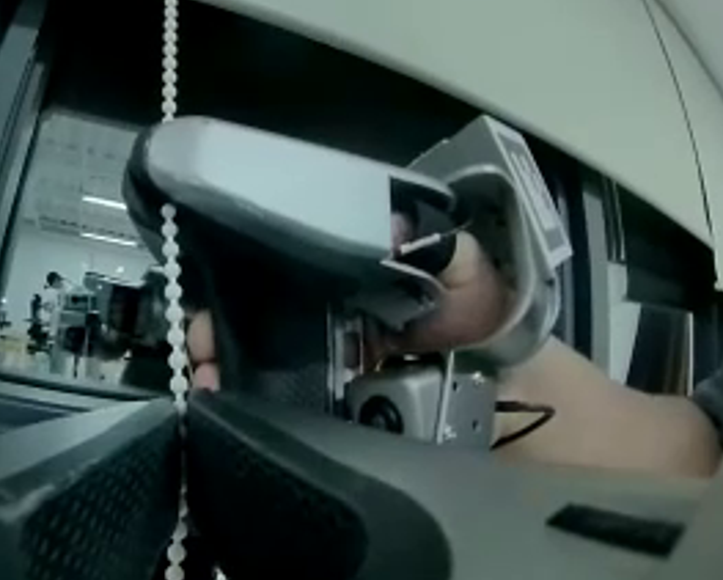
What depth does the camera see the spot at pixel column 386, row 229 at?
0.136 m

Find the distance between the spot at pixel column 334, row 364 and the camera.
0.164 m

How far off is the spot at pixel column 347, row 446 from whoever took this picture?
0.086 m

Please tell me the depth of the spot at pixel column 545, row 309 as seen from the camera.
0.171 m

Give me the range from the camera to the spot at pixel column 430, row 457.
0.084 m

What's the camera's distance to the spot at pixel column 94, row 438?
0.073 m

